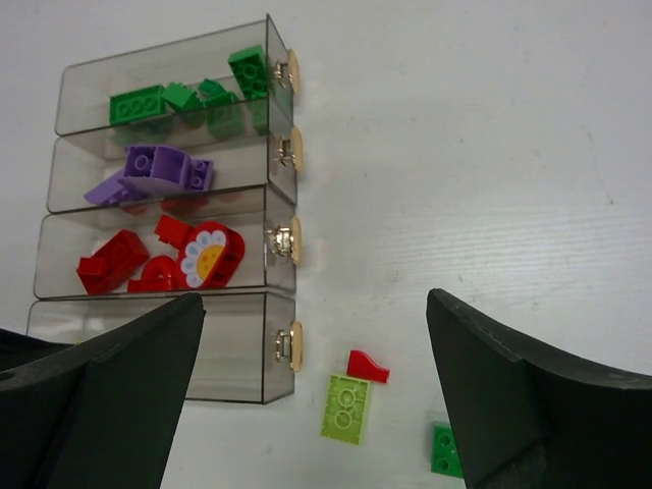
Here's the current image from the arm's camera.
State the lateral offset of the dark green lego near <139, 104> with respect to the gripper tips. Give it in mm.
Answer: left: 192 mm
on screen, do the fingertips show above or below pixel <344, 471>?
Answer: above
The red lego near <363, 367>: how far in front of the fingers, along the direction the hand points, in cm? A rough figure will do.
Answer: 5 cm
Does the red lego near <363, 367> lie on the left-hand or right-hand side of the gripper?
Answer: right
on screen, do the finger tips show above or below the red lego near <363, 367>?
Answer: above
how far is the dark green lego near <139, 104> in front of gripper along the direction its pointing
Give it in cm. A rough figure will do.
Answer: 31 cm
